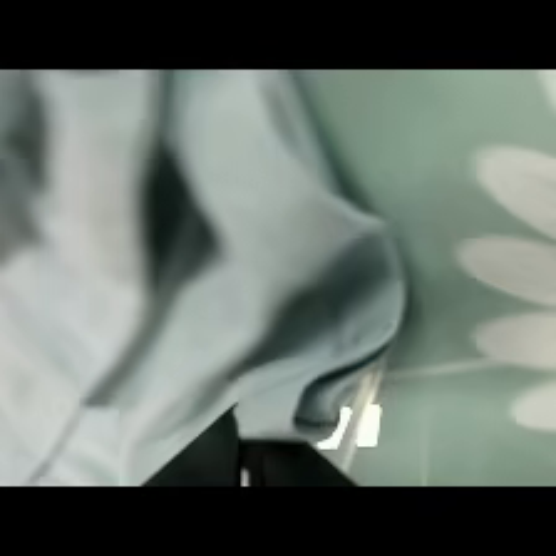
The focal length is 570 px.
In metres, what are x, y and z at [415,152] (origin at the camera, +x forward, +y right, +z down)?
(0.139, 0.043, -0.038)

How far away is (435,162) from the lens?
0.453 feet

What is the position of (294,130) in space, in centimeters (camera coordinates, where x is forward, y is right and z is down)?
(15.3, 1.4, -4.8)

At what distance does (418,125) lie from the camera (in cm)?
13.6

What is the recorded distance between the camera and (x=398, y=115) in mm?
137

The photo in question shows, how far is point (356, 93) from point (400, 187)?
2.6 centimetres

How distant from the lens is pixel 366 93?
0.138m

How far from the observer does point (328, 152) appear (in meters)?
0.152

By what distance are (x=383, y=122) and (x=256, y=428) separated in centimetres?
9.3

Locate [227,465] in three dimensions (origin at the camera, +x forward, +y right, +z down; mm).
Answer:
(143, -4, 39)

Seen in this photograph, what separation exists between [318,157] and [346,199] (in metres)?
0.014

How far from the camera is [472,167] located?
0.441 feet

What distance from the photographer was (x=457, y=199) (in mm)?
140

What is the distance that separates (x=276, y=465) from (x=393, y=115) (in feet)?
0.297

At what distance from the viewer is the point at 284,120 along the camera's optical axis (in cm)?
15.3

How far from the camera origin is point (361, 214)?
15.7 centimetres

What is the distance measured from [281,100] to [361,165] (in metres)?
0.027

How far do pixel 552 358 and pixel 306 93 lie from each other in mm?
94
